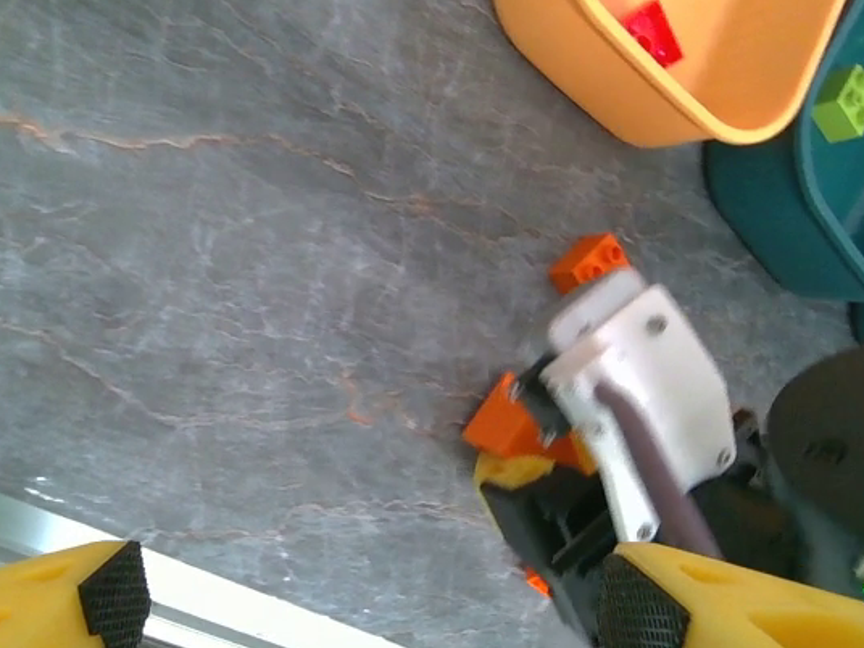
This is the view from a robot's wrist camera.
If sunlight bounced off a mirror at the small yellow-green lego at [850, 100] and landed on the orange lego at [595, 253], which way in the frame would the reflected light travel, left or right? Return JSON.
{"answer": "left"}

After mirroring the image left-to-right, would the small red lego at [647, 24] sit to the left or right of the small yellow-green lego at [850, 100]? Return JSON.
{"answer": "right"}

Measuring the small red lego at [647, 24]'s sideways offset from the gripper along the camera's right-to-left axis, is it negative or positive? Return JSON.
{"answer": "negative"}

